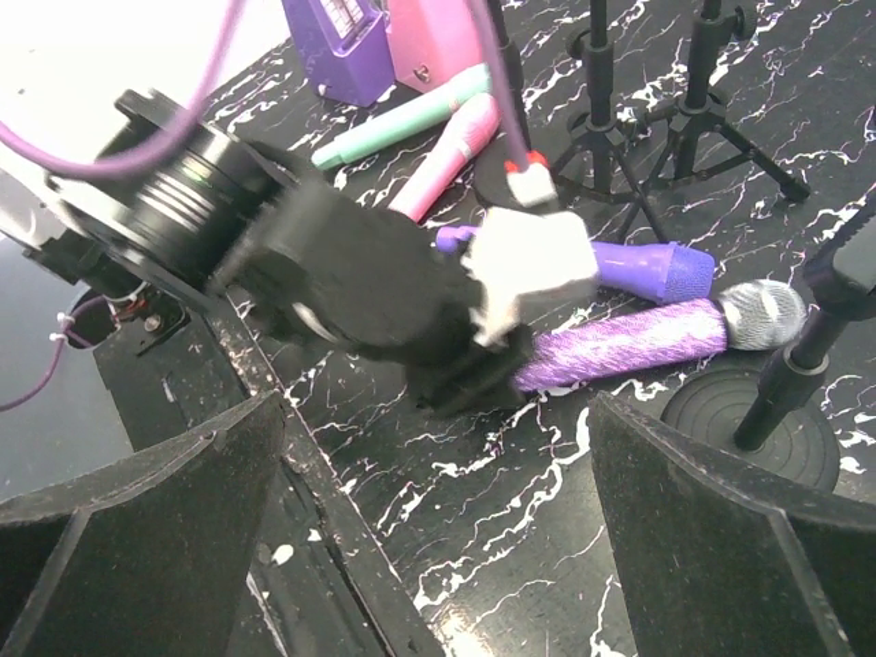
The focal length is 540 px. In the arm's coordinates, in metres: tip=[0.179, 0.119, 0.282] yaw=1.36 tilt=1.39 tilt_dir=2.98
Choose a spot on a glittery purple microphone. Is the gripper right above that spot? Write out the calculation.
Glittery purple microphone: pixel (756, 315)
Spot straight below the gripper: (541, 547)
Offset right in the picture: about 0.166 m
Offset up in the picture: about 0.138 m
Picture right, in the arm's axes = (cos(yaw), sin(yaw)) = (cos(1.36), sin(1.36)) = (0.209, 0.978)
Picture up, in the arm's axes = (-sin(yaw), cos(yaw)) = (-0.978, 0.209)
Move = offset right * picture right + offset up * picture up = 0.166 * (0.209, 0.978) + 0.138 * (-0.978, 0.209) = (-0.100, 0.191) m
New position = tip + move = (0.179, 0.119) + (-0.100, 0.191) = (0.079, 0.310) m
Length of the move = sqrt((-0.100)^2 + 0.191^2) = 0.216 m
Lined up (within 0.02 m)? 0.216 >= 0.02, so no
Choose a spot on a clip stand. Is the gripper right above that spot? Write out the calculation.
Clip stand: pixel (698, 112)
Spot straight below the gripper: (541, 547)
Offset right in the picture: about 0.153 m
Offset up in the picture: about 0.278 m
Picture right, in the arm's axes = (cos(yaw), sin(yaw)) = (cos(1.36), sin(1.36)) = (0.209, 0.978)
Picture up, in the arm's axes = (-sin(yaw), cos(yaw)) = (-0.978, 0.209)
Move = offset right * picture right + offset up * picture up = 0.153 * (0.209, 0.978) + 0.278 * (-0.978, 0.209) = (-0.240, 0.208) m
New position = tip + move = (0.179, 0.119) + (-0.240, 0.208) = (-0.061, 0.327) m
Length of the move = sqrt((-0.240)^2 + 0.208^2) = 0.318 m
Lined up (within 0.02 m)? 0.318 >= 0.02, so no
